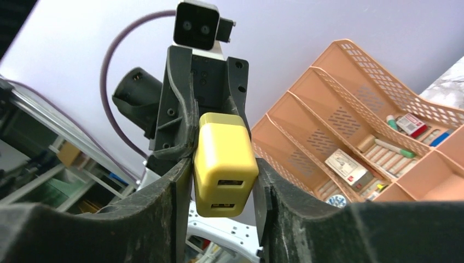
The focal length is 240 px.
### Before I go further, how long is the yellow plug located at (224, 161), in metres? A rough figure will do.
Roughly 0.06 metres at its longest.

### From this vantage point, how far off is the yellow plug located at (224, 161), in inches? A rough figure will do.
The depth is 4 inches.

